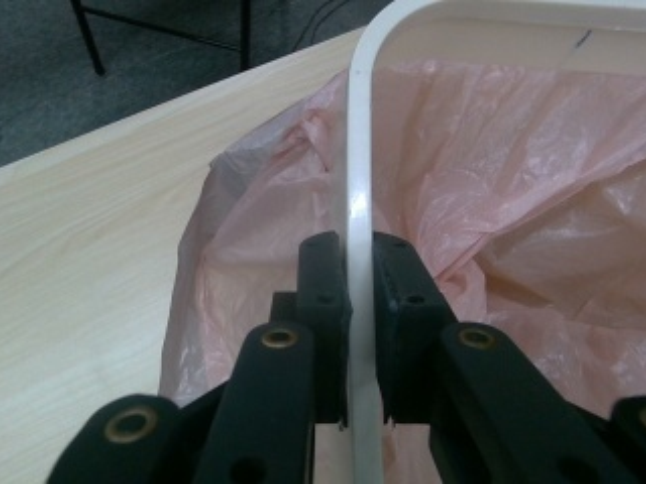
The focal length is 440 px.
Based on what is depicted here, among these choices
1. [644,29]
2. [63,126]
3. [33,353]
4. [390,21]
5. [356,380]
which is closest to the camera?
[356,380]

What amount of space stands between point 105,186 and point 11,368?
0.625 ft

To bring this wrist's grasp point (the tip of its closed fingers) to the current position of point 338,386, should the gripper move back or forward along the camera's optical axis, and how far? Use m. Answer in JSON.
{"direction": "back", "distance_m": 0.031}

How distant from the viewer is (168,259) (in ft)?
1.411

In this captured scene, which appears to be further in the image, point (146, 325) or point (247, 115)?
point (247, 115)

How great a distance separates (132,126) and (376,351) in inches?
18.14

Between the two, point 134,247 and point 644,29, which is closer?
point 644,29

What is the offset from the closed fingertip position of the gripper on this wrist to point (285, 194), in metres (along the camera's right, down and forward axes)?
(-0.020, -0.024, 0.041)

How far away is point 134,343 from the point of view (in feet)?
1.325

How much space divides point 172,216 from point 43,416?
0.700ft

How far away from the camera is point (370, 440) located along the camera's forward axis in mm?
87

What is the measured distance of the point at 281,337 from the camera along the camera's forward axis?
73 mm

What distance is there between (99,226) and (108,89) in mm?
950

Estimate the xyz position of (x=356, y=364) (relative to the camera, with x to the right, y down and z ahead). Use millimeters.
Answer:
(7, 25, 91)

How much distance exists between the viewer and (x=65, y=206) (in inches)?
17.08

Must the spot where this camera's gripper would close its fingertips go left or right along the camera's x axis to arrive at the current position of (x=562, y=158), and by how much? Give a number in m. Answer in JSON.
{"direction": "right", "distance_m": 0.092}

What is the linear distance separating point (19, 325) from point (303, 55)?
41.5 cm

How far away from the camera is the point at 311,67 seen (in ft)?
1.689

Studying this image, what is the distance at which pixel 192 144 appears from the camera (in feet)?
1.538

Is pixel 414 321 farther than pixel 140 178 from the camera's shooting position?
No

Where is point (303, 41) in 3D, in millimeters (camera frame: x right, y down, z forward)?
(-59, -606, 1316)

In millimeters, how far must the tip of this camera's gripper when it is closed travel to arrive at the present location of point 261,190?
58

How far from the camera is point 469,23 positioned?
0.155 metres

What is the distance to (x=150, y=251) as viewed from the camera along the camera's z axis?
1.413ft

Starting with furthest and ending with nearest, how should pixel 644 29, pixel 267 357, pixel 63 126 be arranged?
pixel 63 126 → pixel 644 29 → pixel 267 357

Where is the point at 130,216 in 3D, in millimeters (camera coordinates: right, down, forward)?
(-196, -26, 438)

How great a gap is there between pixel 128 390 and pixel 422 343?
1.271 ft
